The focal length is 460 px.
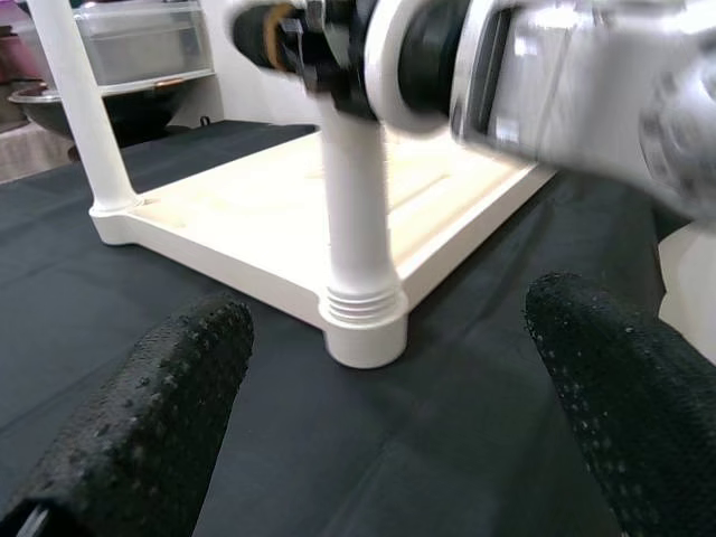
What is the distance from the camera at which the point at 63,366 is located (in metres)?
0.294

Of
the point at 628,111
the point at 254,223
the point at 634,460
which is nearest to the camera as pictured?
the point at 634,460

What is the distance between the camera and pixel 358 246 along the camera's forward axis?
0.253 m

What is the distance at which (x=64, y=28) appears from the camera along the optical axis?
0.393 metres

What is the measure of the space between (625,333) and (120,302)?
36.9cm

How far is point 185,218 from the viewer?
18.32 inches

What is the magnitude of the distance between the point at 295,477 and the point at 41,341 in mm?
225

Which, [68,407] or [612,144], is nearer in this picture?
[612,144]

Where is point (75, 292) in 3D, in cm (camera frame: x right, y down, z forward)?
(-23.7, 2.0, 37.3)

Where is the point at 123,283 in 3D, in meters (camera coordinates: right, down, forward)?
(-0.201, 0.013, 0.381)

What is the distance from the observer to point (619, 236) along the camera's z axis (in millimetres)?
419

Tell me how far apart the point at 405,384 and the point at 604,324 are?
196 mm

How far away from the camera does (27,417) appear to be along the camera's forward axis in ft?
0.838

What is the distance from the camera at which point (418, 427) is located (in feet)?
0.772

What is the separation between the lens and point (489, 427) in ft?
0.761

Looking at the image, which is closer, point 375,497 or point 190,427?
point 190,427

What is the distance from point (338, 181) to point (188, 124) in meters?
1.007

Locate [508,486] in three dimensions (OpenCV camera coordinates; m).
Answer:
(0.066, 0.099, 0.203)

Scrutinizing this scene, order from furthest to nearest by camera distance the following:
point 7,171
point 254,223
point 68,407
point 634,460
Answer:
point 7,171, point 254,223, point 68,407, point 634,460

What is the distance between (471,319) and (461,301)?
0.076ft

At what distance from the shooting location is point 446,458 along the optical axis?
219mm

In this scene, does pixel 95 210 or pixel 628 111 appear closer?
pixel 628 111

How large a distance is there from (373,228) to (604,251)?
0.253 metres
